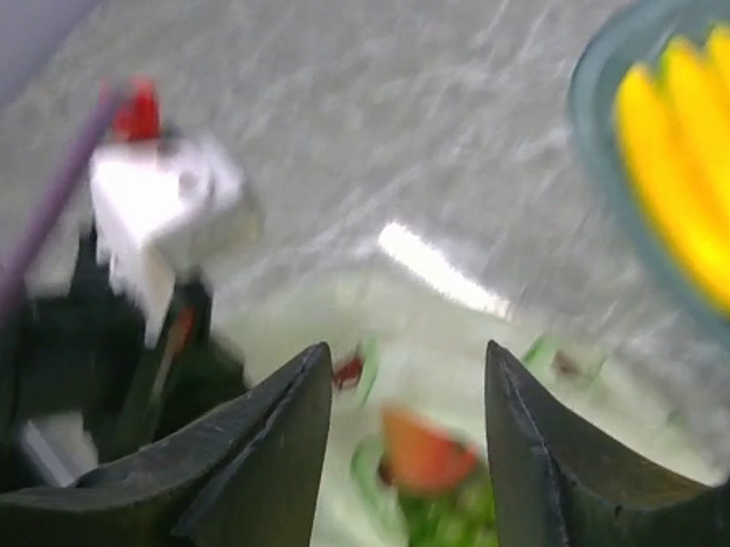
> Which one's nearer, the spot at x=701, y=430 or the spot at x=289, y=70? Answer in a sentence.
Between the spot at x=701, y=430 and the spot at x=289, y=70, the one more in the foreground is the spot at x=701, y=430.
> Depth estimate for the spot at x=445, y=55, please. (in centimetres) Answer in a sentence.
The distance between the lens and the spot at x=445, y=55 is 50.8 cm.
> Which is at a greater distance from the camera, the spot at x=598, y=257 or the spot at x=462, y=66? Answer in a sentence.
From the camera's viewpoint, the farther of the spot at x=598, y=257 and the spot at x=462, y=66 is the spot at x=462, y=66.
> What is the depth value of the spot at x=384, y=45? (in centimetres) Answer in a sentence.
In this image, the depth of the spot at x=384, y=45 is roughly 53.0 cm.
